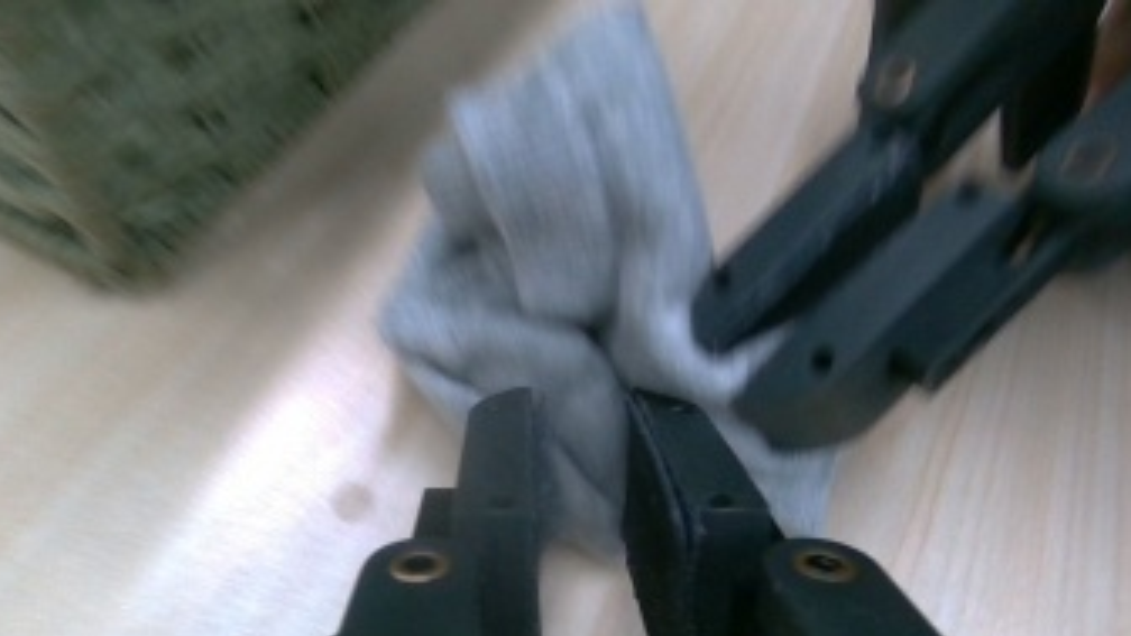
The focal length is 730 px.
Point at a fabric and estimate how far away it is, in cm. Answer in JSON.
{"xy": [563, 260], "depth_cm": 8.7}
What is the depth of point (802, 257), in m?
0.097
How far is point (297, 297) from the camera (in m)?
0.130
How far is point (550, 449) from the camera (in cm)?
9.7
